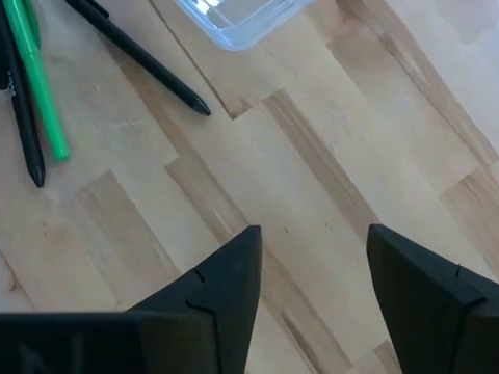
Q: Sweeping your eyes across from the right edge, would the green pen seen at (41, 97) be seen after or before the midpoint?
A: after
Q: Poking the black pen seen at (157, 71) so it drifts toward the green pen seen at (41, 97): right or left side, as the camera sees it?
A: right
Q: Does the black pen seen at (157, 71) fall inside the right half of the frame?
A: no
